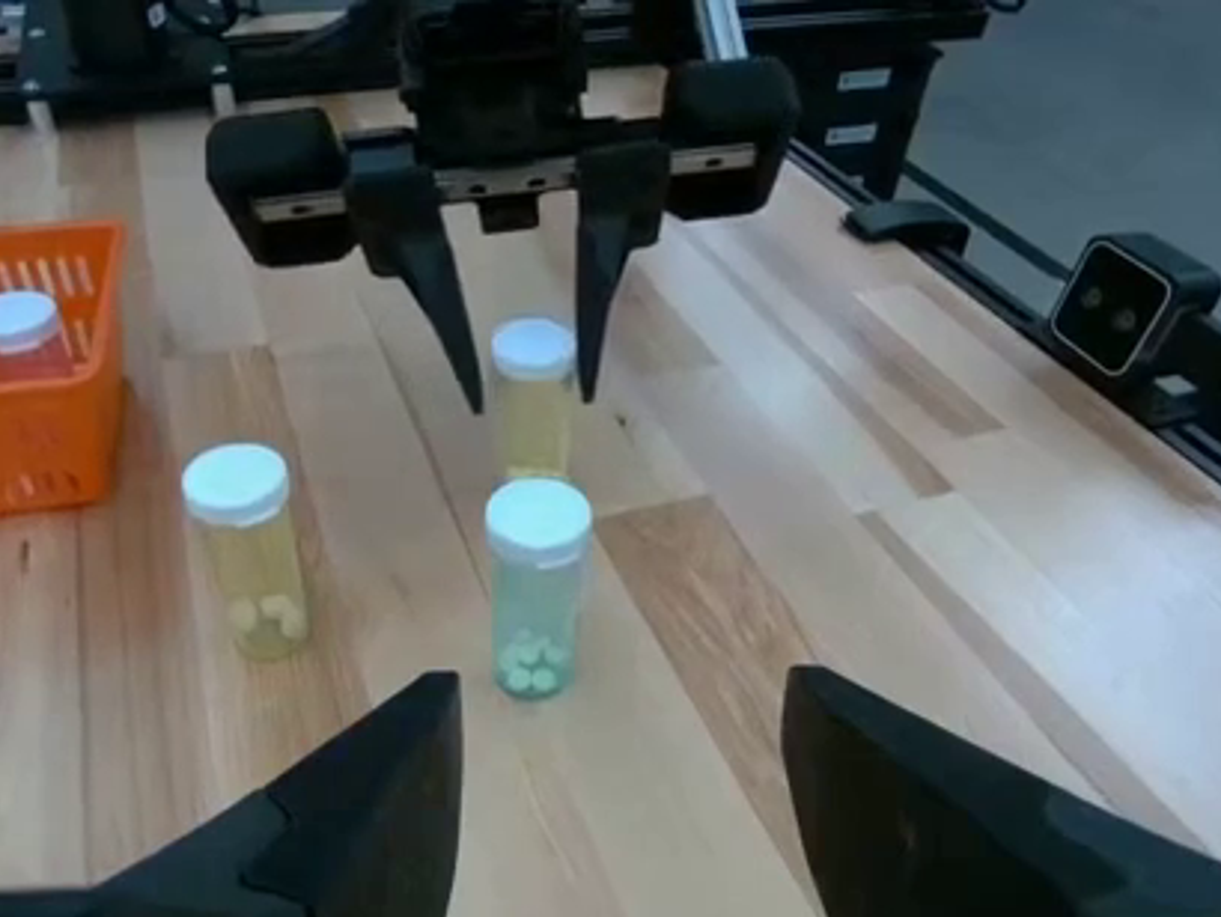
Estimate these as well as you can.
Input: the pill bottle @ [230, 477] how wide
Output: My estimate is 0.9 inches.
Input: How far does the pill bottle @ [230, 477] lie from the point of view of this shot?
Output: That's 9.8 inches.
